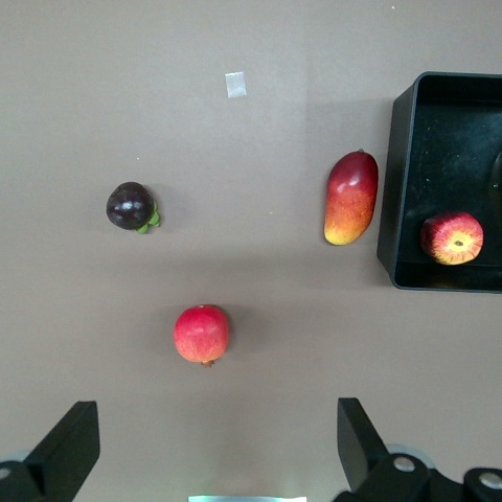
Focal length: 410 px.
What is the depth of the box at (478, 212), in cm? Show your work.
Physical size ≈ 24.2 cm
Edge pixels: (476, 292), (483, 75)
Apparent size = √((483 - 476)² + (292 - 75)²) = 217 px
Distance = focal length × physical size / apparent size = 410 × 24.2 / 217 = 45.7 cm
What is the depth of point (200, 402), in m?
0.628
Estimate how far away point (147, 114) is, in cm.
53.5
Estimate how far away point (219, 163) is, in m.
0.545
